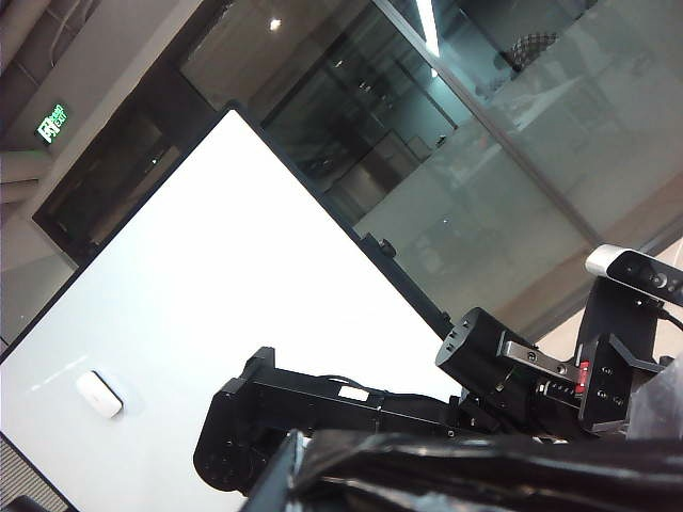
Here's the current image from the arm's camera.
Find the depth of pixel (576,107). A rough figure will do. From the viewpoint of this photo, pixel (576,107) is 263 cm away.
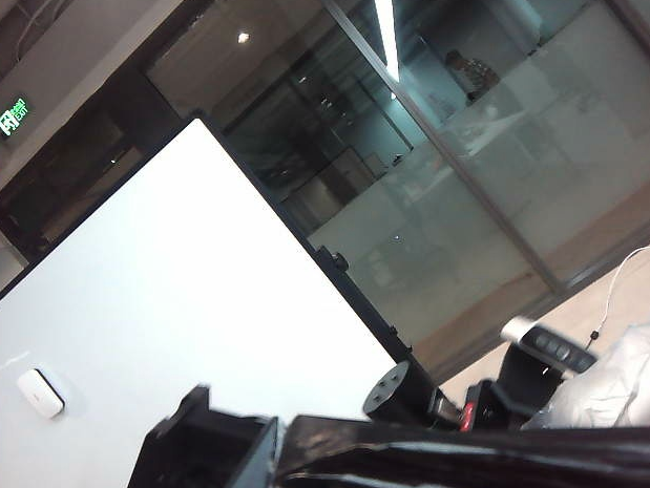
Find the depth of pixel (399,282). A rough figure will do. From the viewpoint of this photo, pixel (399,282) is 295 cm away.
